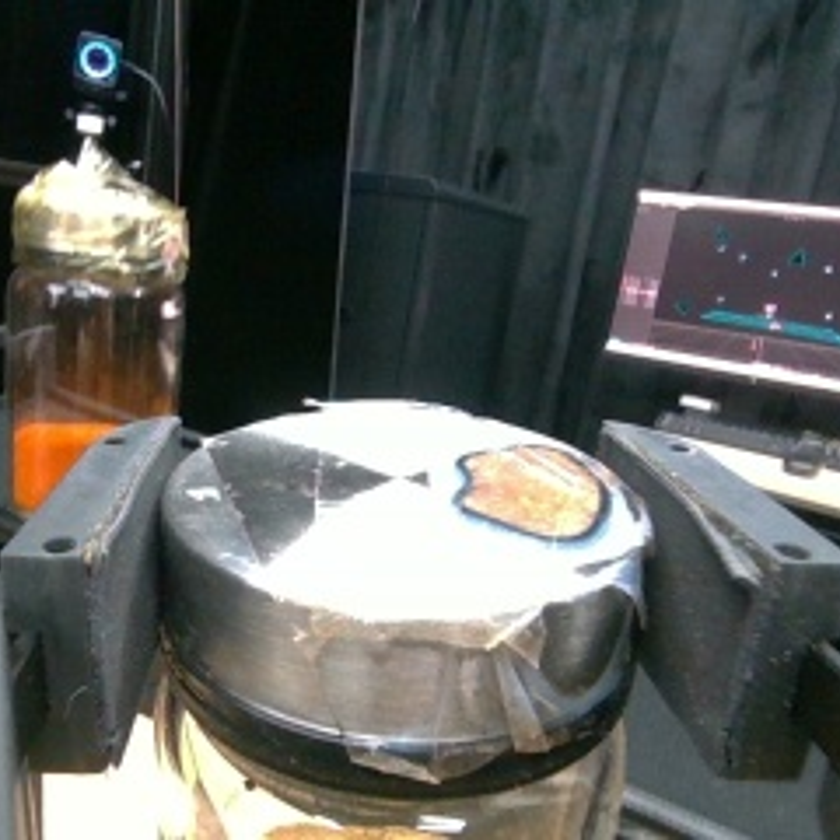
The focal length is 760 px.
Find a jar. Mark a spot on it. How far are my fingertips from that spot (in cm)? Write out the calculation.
Where the fingertips would meet: at (381, 464), depth ≈ 11.2 cm
Jar: at (96, 229), depth ≈ 23.5 cm
Ahead = object depth - fingertip depth = 23.5 - 11.2 = 12.3 cm
Right of the fingertips ≈ -7.8 cm
Down from the fingertips ≈ -6.5 cm
Straight-line distance = √(ahead² + right² + down²) = √(12.3² + (-7.8)² + (-6.5)²) = 15.9 cm
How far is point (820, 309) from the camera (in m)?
1.687
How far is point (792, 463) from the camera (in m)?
1.474
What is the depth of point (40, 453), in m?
0.255
